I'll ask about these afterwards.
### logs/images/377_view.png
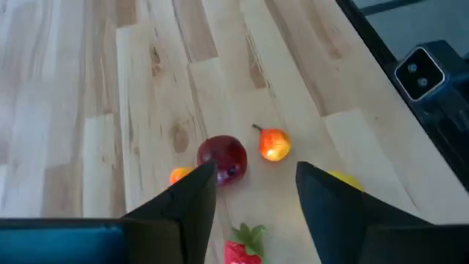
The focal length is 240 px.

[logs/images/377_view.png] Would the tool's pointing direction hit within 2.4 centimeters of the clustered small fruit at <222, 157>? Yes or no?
no
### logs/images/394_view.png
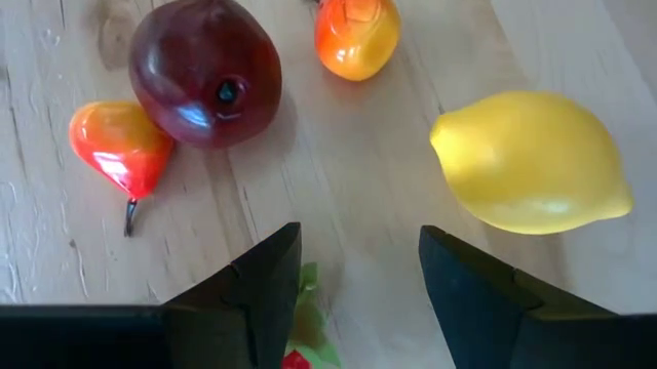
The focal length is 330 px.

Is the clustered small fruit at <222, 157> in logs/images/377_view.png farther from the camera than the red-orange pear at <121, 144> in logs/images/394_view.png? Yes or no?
yes
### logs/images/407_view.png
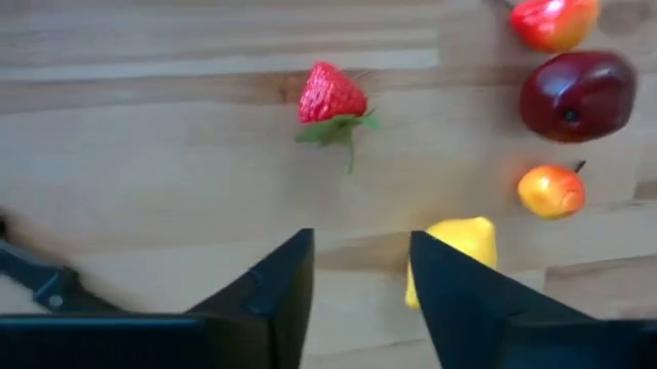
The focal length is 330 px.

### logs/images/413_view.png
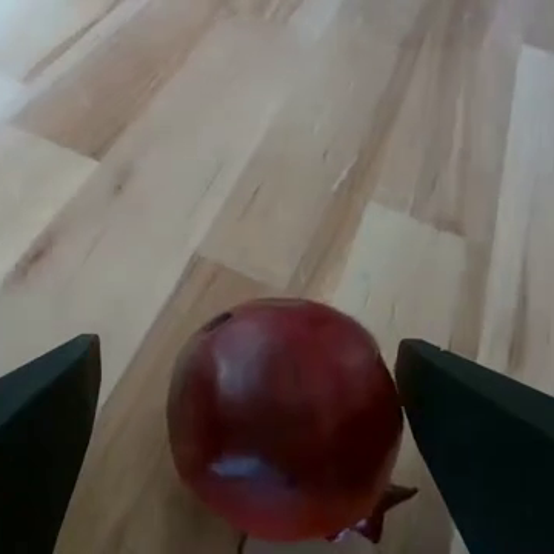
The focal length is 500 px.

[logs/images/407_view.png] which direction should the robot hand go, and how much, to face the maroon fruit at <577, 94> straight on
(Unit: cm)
10.2 centimeters right; 4.4 centimeters up
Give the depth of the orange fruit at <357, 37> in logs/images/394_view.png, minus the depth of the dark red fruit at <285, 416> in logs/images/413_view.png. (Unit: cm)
2.4 centimeters
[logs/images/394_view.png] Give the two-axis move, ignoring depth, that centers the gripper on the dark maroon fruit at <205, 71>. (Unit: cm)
4.6 centimeters left; 5.4 centimeters up
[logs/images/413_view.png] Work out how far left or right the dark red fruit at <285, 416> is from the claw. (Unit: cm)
0.4 centimeters right
